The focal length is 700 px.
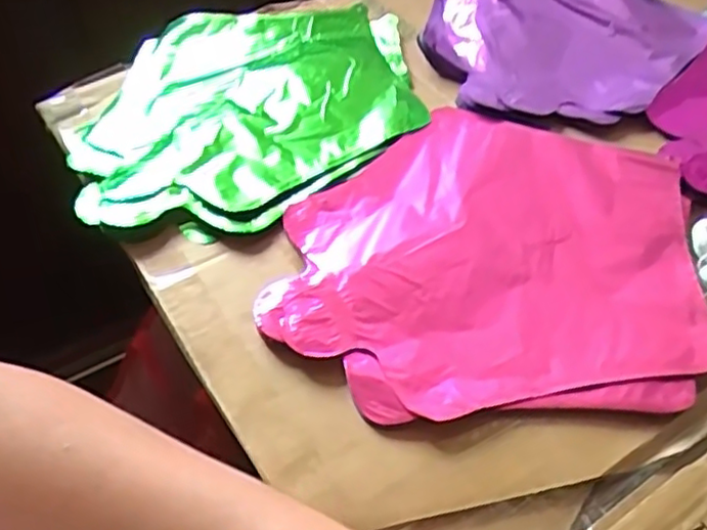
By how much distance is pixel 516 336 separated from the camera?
37.3cm

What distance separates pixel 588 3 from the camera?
60.7 centimetres

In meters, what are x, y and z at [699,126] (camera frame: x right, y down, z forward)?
(0.242, -0.097, 0.487)

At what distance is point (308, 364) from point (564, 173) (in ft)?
0.724

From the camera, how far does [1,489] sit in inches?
9.52

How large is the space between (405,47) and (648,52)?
195 mm

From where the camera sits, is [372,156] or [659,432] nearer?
[659,432]

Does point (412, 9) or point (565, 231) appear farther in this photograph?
point (412, 9)

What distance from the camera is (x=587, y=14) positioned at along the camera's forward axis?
0.601 metres

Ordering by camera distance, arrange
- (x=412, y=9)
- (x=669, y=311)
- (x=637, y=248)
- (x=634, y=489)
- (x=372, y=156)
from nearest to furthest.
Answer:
(x=634, y=489) → (x=669, y=311) → (x=637, y=248) → (x=372, y=156) → (x=412, y=9)

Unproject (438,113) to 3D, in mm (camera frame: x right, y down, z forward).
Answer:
(62, -111, 508)

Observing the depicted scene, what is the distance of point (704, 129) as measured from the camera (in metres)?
0.483

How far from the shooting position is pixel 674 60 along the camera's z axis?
0.551 m

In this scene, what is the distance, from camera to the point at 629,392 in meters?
0.347

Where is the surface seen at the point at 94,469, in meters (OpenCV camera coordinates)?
(-0.092, 0.072, 0.248)

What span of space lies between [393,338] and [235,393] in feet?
0.286

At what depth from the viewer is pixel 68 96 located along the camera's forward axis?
561 mm

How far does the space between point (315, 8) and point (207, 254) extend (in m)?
0.309

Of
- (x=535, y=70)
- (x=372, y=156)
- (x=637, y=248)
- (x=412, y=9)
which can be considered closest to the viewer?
(x=637, y=248)

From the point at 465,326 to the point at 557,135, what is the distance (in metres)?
0.189

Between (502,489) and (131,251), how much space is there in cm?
25.4

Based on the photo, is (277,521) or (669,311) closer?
(277,521)

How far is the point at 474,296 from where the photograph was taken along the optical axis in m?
0.392
